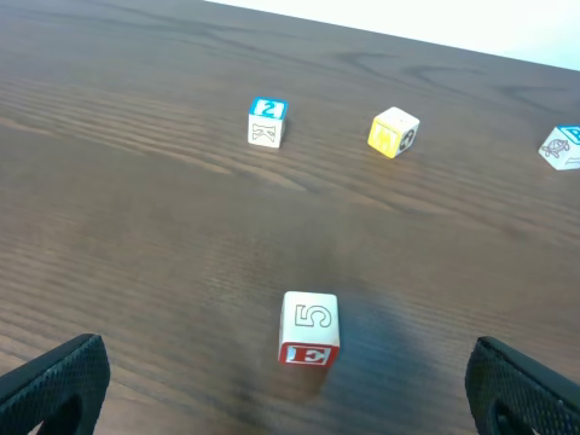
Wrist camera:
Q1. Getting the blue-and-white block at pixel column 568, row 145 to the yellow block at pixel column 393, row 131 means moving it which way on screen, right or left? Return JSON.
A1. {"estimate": "left"}

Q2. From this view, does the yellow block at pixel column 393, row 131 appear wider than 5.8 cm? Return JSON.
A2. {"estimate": false}

